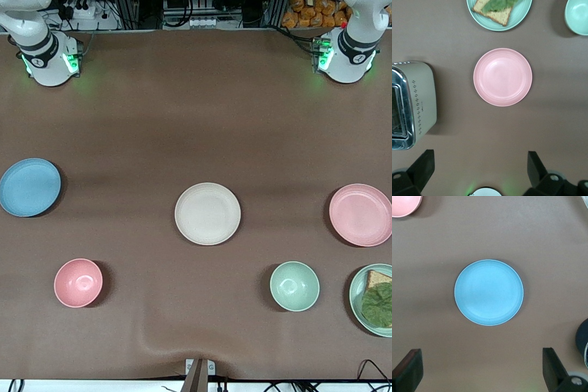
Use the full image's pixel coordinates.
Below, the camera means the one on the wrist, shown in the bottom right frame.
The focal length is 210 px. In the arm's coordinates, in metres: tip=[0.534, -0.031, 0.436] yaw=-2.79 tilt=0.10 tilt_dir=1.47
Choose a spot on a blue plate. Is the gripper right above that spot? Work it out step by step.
Blue plate: pixel (489, 292)
Where the gripper would land: (498, 266)
Offset right in the image ≈ -0.027 m
Offset up in the image ≈ -0.080 m
Image right, in the arm's axes = (cos(yaw), sin(yaw)) = (cos(-2.79), sin(-2.79)) = (-0.939, -0.344)
Image up, in the arm's axes = (-sin(yaw), cos(yaw)) = (0.344, -0.939)
Move = offset right × image right + offset up × image up = -0.027 × (-0.939, -0.344) + (-0.080) × (0.344, -0.939) = (-0.002, 0.084) m
Target = tip + move = (0.534, -0.031) + (-0.002, 0.084) = (0.532, 0.053) m
Distance to move = √((-0.002)² + 0.084²) = 0.084 m
Lined up (within 0.02 m)? 0.084 ≥ 0.02, so no
